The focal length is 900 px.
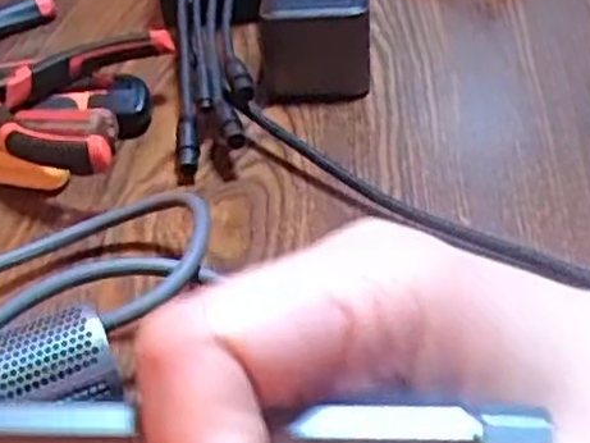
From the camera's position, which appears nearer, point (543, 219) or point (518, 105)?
point (543, 219)

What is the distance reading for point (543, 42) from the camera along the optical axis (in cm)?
48.0

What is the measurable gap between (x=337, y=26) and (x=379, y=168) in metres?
0.078

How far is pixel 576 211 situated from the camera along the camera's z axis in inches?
14.69

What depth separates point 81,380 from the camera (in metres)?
0.279

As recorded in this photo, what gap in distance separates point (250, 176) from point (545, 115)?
0.459 feet

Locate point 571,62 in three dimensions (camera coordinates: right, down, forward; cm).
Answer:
(13.8, -8.1, 46.2)

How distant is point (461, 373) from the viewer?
0.143 m

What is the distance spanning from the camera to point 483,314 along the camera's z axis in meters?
0.144

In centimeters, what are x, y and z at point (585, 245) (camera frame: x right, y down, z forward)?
(11.0, 0.8, 35.8)

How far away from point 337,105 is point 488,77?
0.257ft

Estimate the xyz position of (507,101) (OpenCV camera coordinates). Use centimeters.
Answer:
(10.0, -5.8, 43.7)

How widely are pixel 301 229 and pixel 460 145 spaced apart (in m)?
0.088

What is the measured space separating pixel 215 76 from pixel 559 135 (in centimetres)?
16.0

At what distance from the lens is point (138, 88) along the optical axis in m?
0.441

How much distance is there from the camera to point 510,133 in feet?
1.366

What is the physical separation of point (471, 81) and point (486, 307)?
0.327 m

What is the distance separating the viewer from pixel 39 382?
0.277 metres

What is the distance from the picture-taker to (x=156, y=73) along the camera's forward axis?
0.478m
